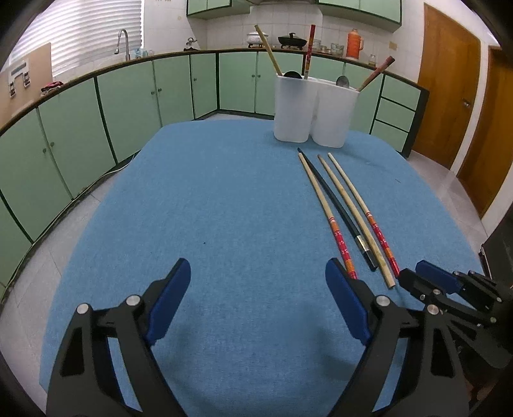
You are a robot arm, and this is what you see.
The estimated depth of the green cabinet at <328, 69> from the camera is 1329 millimetres.
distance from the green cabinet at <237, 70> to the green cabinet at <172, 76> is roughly 729 millimetres
